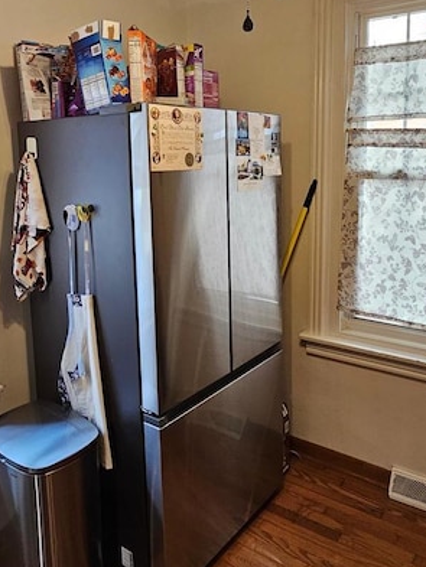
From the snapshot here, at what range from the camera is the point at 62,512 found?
168cm

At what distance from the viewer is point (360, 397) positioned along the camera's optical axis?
93.6 inches

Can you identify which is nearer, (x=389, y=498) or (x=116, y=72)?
(x=116, y=72)

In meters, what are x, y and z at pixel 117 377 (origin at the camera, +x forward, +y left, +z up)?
(1.72, 0.32, -0.30)

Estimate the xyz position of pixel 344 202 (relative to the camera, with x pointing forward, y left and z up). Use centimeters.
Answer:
(220, -62, 39)

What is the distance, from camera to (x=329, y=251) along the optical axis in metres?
2.31

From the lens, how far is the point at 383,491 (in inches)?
93.2

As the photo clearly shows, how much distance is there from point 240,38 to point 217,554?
2.34 meters

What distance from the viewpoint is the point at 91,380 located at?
1.77 metres

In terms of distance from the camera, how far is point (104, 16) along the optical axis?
2.18 m

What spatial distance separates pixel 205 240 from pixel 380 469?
1.49 meters

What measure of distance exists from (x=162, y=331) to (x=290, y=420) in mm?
1337

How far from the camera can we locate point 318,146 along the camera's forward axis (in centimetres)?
222

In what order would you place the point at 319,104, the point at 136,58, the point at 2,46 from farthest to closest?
the point at 319,104 → the point at 2,46 → the point at 136,58

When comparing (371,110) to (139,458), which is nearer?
(139,458)

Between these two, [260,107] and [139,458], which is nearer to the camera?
[139,458]

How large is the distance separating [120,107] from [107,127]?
0.27ft

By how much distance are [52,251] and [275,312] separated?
3.18 ft

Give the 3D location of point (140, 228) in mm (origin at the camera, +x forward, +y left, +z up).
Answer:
(1509, 219, 182)

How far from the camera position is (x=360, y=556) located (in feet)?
6.69

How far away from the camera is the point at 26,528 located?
1.68m

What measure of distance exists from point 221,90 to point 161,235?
1350mm

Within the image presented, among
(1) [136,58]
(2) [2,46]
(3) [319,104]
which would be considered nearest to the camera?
(1) [136,58]
